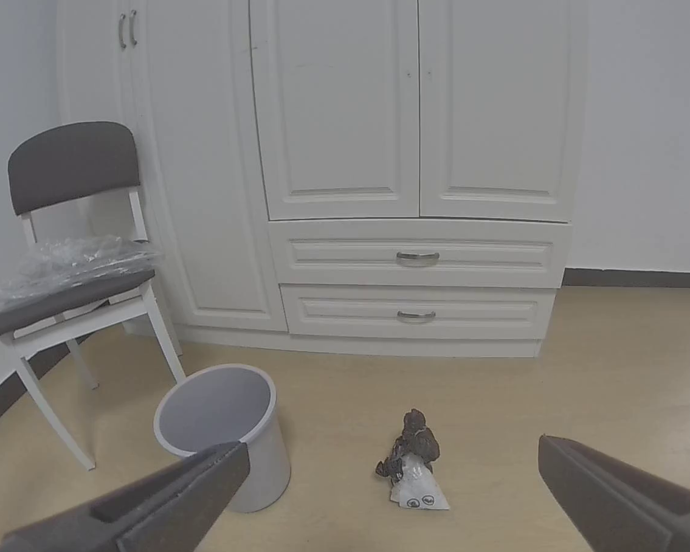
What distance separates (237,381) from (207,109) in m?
0.673

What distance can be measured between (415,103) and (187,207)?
685 millimetres

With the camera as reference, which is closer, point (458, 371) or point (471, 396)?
point (471, 396)

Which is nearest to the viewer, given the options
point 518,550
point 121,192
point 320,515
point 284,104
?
point 518,550

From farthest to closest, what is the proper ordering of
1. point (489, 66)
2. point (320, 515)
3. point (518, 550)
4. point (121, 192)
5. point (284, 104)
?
point (121, 192), point (284, 104), point (489, 66), point (320, 515), point (518, 550)

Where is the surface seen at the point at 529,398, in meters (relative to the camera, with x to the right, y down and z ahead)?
(0.494, 0.334, 0.728)

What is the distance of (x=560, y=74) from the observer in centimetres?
53.9

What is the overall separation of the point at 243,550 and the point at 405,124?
0.948 m

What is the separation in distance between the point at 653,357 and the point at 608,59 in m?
1.190

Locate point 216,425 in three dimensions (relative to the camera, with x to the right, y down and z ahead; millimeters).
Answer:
(-289, 324, 635)

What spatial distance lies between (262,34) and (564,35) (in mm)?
699

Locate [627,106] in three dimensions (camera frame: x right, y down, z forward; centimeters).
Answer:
(115.3, -73.6, 90.9)

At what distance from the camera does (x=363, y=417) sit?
2.476 ft

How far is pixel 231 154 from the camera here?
0.789 meters

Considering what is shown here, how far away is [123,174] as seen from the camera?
792 mm

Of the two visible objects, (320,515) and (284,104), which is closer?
(320,515)

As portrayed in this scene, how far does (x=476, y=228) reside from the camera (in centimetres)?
72.5

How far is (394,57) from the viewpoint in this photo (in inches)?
24.29

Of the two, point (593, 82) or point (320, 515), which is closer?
point (320, 515)

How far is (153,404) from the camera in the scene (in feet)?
2.740

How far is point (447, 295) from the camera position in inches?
32.58

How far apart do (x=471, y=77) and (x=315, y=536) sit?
99.8 centimetres

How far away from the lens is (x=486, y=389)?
0.787 metres
